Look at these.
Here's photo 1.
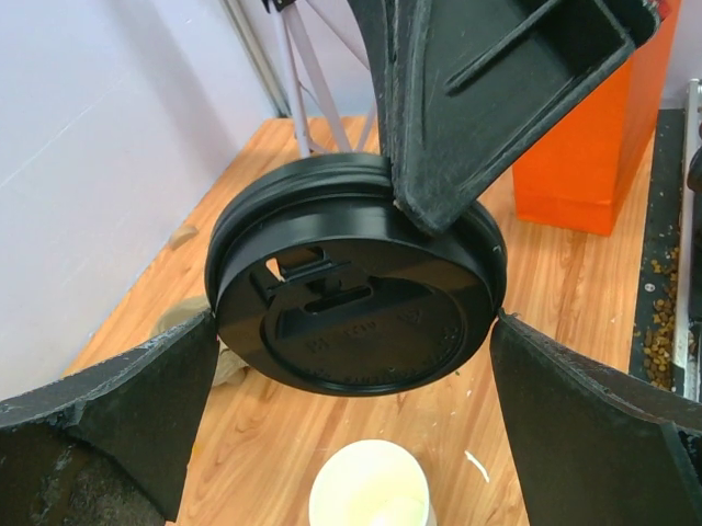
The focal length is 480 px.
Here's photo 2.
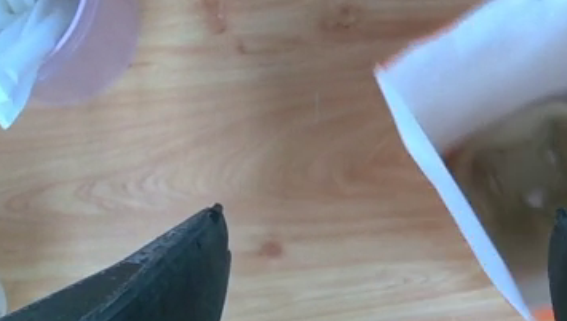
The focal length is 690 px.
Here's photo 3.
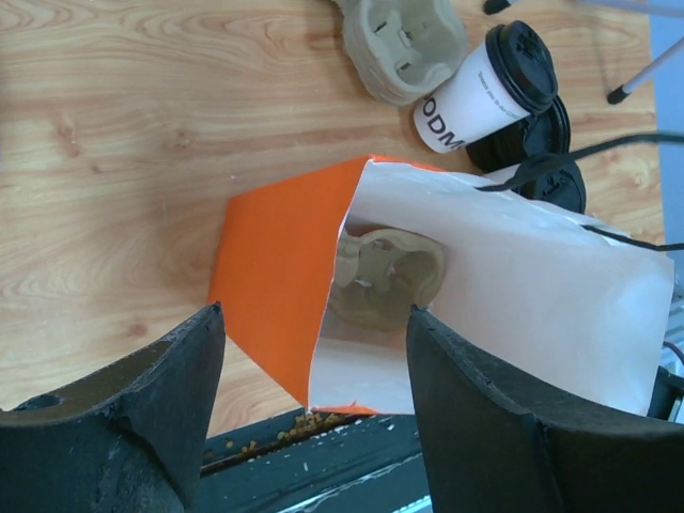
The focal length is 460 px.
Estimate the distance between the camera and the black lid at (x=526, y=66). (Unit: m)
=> The black lid at (x=526, y=66) sits about 0.410 m away.
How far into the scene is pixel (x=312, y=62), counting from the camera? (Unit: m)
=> That's 0.460 m.
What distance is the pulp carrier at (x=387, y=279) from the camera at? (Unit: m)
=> Close to 0.389 m.
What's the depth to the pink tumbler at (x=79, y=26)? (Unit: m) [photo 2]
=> Close to 0.334 m.
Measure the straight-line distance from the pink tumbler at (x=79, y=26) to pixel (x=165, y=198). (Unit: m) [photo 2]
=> The distance is about 0.179 m.
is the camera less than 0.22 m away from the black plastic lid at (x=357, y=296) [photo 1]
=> yes
